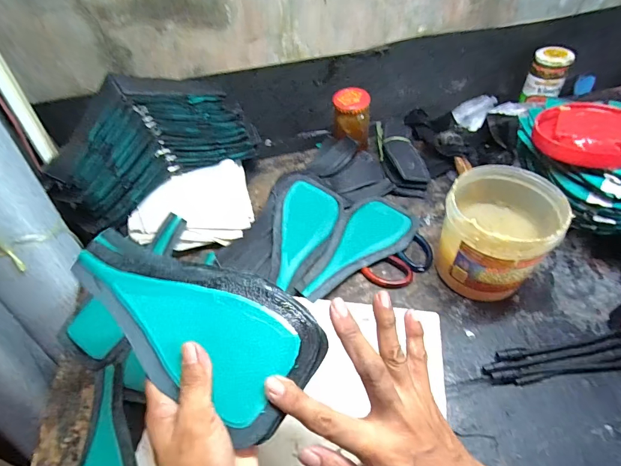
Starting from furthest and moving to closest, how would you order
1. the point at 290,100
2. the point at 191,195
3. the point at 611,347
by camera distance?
the point at 290,100 → the point at 191,195 → the point at 611,347

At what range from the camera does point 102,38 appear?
0.537 metres

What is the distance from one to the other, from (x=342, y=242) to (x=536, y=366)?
0.271 metres

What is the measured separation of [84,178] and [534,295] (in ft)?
2.029

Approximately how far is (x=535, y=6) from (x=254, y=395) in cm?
75.3

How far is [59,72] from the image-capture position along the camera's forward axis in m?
0.562

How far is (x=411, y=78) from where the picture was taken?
67.0cm

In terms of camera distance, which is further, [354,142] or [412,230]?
[354,142]

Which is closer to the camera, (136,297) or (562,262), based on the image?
(136,297)

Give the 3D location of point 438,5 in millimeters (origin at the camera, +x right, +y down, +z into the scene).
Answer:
(211, -375, 586)

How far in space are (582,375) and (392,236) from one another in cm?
26.5

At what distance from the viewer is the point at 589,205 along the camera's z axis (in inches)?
16.56

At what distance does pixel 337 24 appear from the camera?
58.3cm

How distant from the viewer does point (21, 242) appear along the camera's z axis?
17.74 inches

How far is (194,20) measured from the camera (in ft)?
1.779

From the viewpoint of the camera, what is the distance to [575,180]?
1.410ft

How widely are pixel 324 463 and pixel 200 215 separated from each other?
0.395 meters

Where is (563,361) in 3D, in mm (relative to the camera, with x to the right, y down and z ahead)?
(283, 144, 395)

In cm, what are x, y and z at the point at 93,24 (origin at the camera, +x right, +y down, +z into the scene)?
(-32.1, -30.8, 52.4)

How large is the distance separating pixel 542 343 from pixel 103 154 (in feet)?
1.997

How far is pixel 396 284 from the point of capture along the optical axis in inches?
18.69

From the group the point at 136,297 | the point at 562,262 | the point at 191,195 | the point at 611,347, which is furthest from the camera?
the point at 191,195

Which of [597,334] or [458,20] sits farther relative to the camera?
[458,20]
